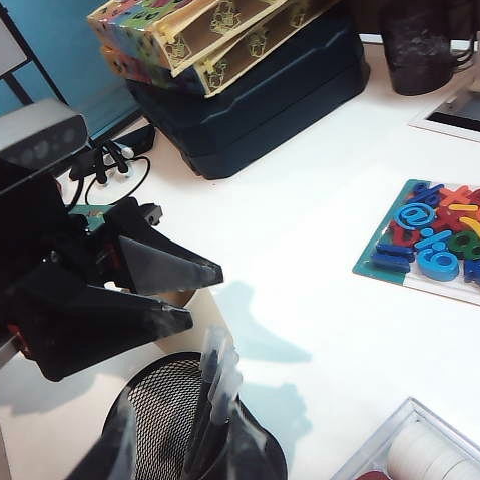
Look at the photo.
Gripper needs to go left or right to reach the pen container at (158, 426)?
Answer:
left
Gripper needs to go left or right to reach the number puzzle board at (458, 241)?
Answer:
right
Is the pens at (217, 375) positioned less than 6cm from the arm's fingertips?
Answer:
no
Seen from my wrist camera, is the pen container at (158, 426) above or below my line, and how far? Report lengths in centimeters. Leave out the unit. Positive means down.
Answer:
18.9
